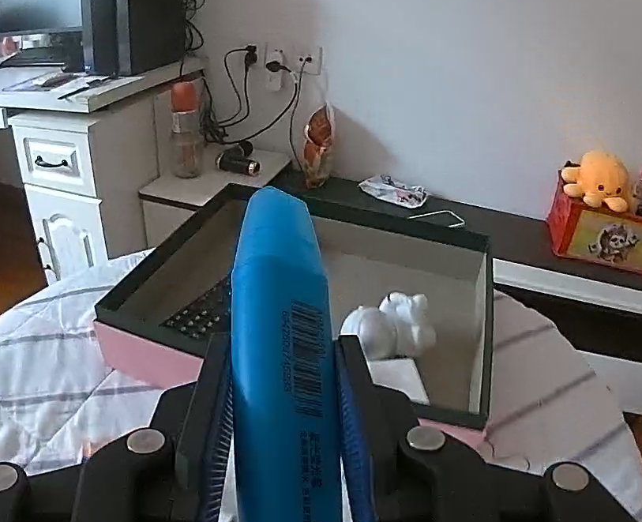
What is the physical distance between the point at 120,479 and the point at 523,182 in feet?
4.517

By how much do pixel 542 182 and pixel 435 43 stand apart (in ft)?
1.589

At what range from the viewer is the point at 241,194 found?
19.61 inches

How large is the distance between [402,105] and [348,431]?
1285 millimetres

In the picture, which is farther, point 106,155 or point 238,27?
point 238,27

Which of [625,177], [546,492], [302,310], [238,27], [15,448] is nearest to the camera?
[546,492]

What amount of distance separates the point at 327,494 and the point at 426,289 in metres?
0.383

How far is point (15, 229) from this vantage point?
5.734ft

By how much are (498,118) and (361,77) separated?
0.393 meters

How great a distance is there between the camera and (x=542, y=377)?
36.6 cm

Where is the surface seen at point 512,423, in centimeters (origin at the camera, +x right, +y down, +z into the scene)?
(14.2, 12.0, 32.5)

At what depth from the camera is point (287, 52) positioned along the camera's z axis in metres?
1.285

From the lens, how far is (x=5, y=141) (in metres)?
1.809

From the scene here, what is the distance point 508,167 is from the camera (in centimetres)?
127.2

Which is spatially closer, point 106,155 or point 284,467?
point 284,467

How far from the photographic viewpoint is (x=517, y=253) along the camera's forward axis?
3.748ft

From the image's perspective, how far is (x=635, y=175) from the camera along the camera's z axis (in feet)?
3.813

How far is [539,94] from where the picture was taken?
114.6cm

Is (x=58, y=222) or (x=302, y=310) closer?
(x=302, y=310)

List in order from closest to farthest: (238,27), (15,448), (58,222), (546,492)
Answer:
(546,492)
(15,448)
(58,222)
(238,27)

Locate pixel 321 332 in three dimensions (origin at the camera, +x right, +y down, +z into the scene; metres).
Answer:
(0.000, 0.016, 0.111)

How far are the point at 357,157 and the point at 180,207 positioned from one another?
528 millimetres

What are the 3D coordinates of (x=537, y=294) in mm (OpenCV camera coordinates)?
(491, 80, 1027)
